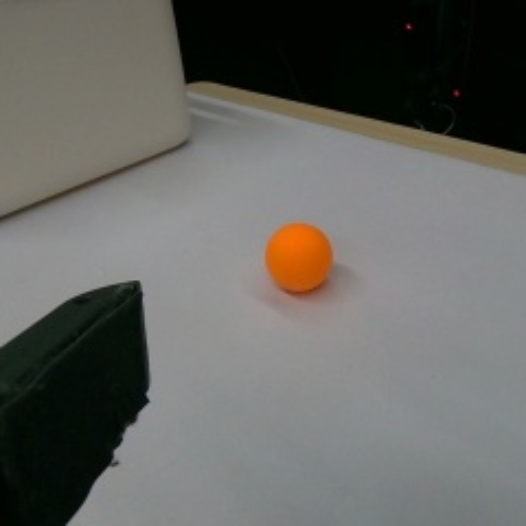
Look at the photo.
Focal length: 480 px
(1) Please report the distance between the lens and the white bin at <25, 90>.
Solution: approx. 34.1 cm
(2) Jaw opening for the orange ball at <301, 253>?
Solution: approx. 3.7 cm
